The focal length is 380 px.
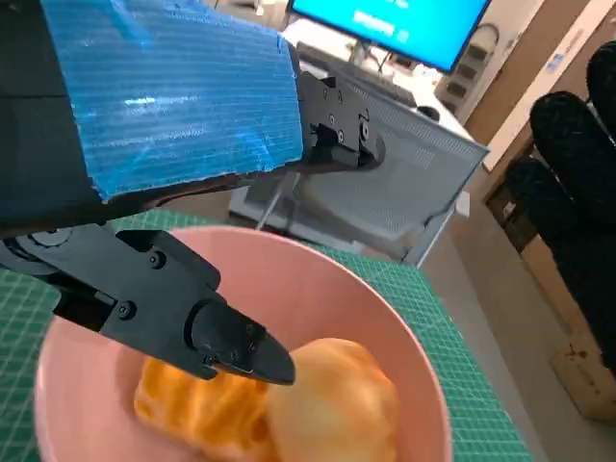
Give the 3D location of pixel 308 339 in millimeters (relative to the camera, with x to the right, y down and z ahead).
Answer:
(1, 78, 278)

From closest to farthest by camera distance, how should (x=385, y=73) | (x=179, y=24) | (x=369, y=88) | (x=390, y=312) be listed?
1. (x=179, y=24)
2. (x=390, y=312)
3. (x=369, y=88)
4. (x=385, y=73)

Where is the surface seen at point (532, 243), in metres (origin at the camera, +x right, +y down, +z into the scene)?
(1.565, 0.073, 2.595)

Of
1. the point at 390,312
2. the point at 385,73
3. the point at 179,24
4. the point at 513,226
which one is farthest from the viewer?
the point at 513,226

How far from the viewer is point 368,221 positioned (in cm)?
105.3

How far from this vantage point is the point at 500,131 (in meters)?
3.704

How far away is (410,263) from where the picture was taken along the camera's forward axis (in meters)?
1.065

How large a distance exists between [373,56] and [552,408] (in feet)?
5.166

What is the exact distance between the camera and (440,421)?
199 mm

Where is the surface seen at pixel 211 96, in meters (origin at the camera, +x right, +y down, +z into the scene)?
(-0.017, -0.024, 0.066)

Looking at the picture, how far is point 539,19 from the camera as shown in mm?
3656

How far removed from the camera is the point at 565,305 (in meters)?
2.231

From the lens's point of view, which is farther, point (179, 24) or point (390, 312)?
point (390, 312)

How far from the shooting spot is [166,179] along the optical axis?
0.061 metres

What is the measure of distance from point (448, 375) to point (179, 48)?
38.7cm

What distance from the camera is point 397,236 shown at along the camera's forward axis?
1.056m

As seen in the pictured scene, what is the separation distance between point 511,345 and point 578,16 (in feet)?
10.118

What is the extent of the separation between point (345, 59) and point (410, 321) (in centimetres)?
96.7

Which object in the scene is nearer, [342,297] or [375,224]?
[342,297]

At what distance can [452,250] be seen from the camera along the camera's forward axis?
2.421m

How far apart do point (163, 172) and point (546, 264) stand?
113.27 inches

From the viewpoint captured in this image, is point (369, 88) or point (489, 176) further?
point (489, 176)
